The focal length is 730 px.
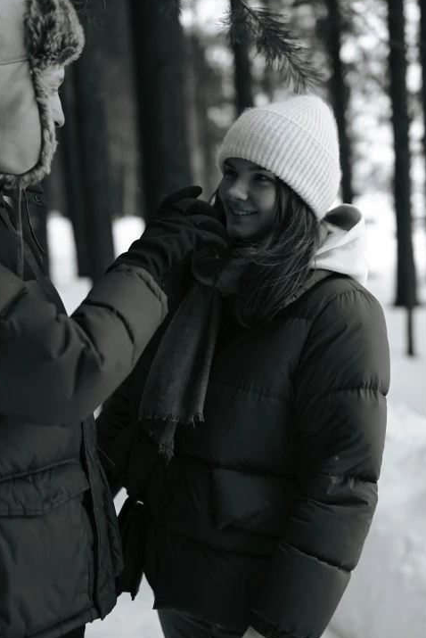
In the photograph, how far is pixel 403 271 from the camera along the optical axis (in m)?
14.5

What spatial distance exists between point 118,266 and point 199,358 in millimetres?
614

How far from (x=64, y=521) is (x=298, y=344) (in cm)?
83

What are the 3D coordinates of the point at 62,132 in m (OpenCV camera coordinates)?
(-3.00, -3.73, 14.56)

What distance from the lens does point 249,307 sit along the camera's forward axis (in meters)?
2.23

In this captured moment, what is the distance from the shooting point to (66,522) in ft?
5.98

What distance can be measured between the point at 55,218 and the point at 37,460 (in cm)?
2629

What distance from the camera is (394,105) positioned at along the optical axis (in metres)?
11.4

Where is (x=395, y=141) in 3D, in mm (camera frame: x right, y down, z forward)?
(2706, -2640, 10846)

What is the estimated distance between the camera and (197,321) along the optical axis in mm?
2330

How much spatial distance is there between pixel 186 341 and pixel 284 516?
60cm

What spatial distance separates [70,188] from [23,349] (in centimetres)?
1679

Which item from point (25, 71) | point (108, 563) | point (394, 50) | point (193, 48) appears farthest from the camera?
point (193, 48)

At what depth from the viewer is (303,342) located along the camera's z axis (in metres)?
2.17

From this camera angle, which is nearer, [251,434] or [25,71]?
[25,71]

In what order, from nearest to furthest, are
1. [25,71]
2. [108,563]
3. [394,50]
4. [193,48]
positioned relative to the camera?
[25,71] < [108,563] < [394,50] < [193,48]

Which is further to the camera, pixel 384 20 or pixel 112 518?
pixel 384 20

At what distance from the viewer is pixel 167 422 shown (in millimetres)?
2259

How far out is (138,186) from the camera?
28.7 metres

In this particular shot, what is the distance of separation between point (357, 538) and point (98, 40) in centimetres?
1266

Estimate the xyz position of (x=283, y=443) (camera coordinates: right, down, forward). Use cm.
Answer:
(21, 37, 218)

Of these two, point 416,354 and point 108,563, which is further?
point 416,354

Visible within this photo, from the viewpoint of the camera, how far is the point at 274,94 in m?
20.7
